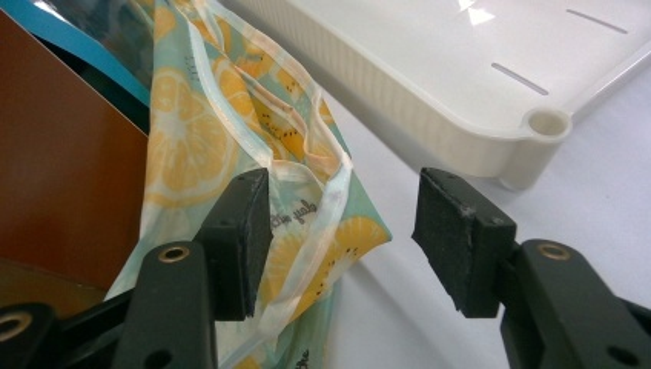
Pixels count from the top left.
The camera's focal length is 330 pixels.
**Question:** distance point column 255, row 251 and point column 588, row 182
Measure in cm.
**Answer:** 15.2 cm

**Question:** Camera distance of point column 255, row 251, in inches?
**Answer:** 3.2 in

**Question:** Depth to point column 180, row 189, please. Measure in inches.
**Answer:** 3.6 in

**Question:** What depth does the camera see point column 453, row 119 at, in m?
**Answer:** 0.136 m

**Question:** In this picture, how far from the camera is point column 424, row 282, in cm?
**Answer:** 14.0 cm

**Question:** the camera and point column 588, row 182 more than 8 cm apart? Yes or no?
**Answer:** yes

